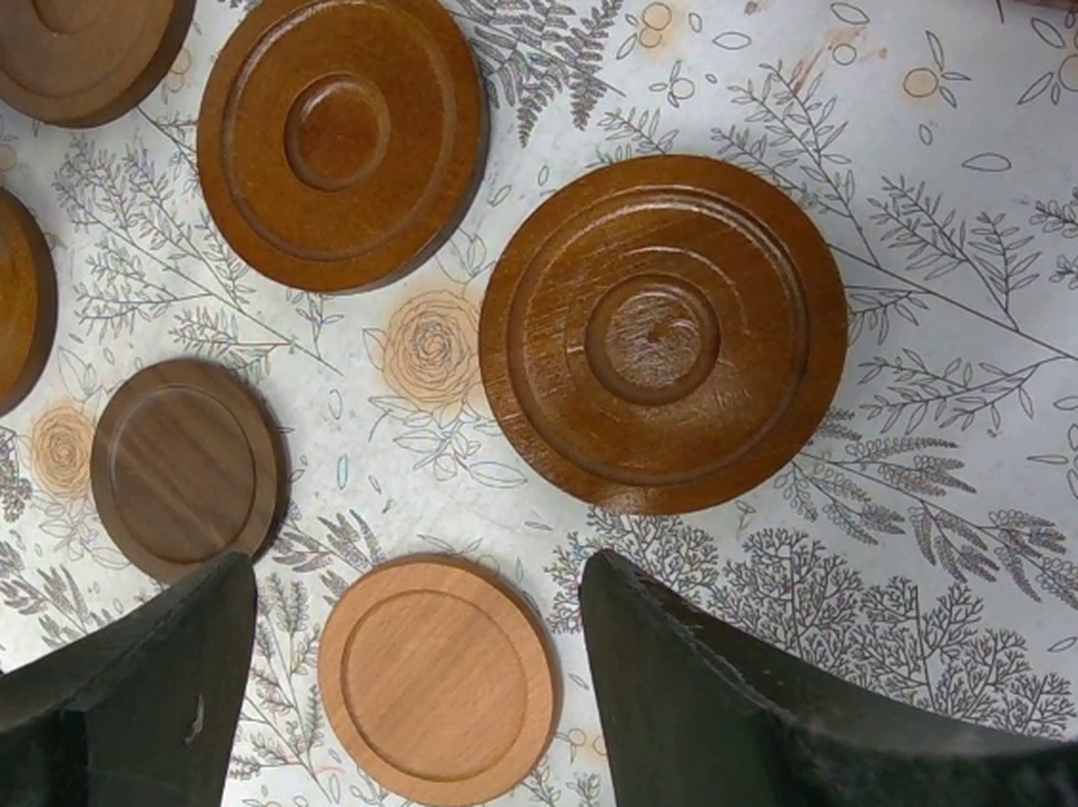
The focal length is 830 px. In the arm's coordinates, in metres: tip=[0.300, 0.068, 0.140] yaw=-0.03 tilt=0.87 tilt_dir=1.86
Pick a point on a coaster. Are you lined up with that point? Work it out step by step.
Coaster: at (664, 306)
Where the gripper would land if it went straight down: (566, 498)
Offset right in the picture ≈ 0.032 m
Offset up in the picture ≈ 0.061 m
Picture right, in the arm's axes = (cos(yaw), sin(yaw)) = (cos(-0.03), sin(-0.03)) = (1.000, -0.030)
Picture up, in the arm's axes = (-sin(yaw), cos(yaw)) = (0.030, 1.000)
Move = offset right × picture right + offset up × picture up = 0.032 × (1.000, -0.030) + 0.061 × (0.030, 1.000) = (0.034, 0.060) m
Goal = tip + move = (0.300, 0.068) + (0.034, 0.060) = (0.334, 0.128) m
Length of the move = √(0.034² + 0.060²) = 0.069 m
Lined up (within 0.02 m)? 0.069 ≥ 0.02, so no
